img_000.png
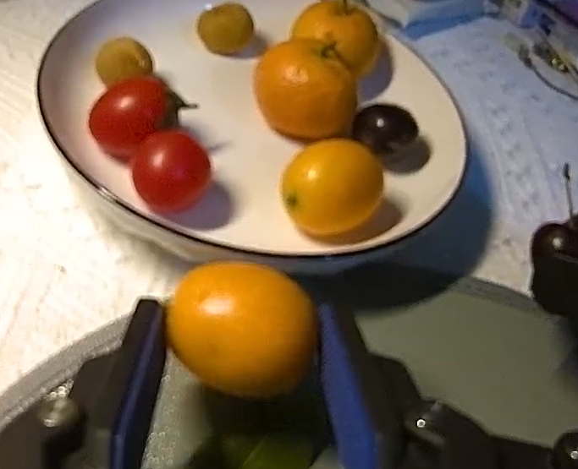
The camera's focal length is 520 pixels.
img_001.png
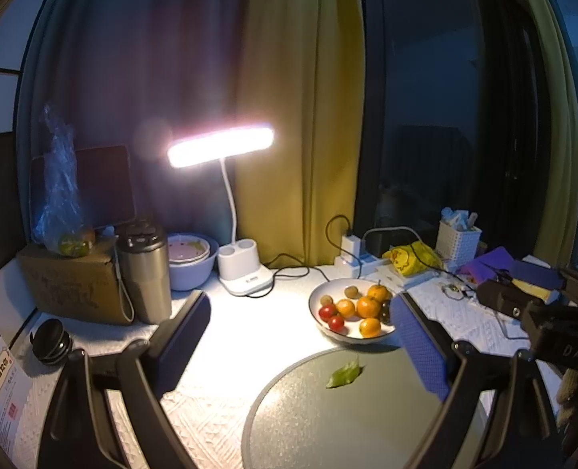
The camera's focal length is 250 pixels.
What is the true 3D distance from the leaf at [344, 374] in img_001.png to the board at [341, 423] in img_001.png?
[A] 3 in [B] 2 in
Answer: [A]
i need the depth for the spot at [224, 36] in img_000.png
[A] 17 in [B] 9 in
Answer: [B]
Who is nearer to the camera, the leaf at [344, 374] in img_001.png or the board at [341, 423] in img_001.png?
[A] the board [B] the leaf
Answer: [A]
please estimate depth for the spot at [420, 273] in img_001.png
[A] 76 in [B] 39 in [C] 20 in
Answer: [C]
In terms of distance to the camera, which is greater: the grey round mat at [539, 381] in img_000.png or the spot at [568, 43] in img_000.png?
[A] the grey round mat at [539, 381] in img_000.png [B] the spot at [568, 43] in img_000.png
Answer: [B]
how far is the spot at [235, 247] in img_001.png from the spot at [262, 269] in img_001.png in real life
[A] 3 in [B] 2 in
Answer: [A]
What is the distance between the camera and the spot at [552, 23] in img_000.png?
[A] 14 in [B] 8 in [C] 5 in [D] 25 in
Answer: [A]
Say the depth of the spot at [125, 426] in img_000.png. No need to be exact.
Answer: 3 in.
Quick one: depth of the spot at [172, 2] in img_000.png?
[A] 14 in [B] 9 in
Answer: [B]
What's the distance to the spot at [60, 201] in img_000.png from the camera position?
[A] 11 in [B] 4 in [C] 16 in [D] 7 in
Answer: [D]
